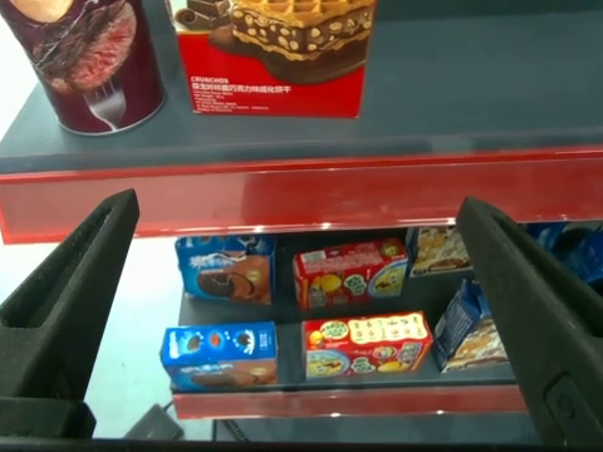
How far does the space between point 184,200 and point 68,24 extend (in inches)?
3.85

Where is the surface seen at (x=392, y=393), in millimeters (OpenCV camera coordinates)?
(117, 217, 543)

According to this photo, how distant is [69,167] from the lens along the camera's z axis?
216 millimetres

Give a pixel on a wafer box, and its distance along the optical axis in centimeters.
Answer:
(271, 50), 20.5 centimeters

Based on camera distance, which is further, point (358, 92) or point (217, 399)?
point (217, 399)

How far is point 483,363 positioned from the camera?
54.8 cm

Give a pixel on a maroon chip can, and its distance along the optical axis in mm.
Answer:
(89, 57), 193 mm

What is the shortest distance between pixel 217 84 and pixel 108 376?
1065 millimetres

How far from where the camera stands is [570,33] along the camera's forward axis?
11.63 inches

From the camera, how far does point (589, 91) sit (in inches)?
9.96

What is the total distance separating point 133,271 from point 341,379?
919 millimetres

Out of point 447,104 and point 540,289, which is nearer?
point 540,289

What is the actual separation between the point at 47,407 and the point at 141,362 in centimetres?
114.0

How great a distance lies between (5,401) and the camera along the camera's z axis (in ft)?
0.197

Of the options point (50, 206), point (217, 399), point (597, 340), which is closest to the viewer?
point (597, 340)

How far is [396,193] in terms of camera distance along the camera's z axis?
0.229 meters

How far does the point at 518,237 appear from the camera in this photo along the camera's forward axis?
109mm

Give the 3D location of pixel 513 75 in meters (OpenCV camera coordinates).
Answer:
(0.128, -0.091, 0.262)

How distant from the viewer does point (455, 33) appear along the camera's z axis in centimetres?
29.5
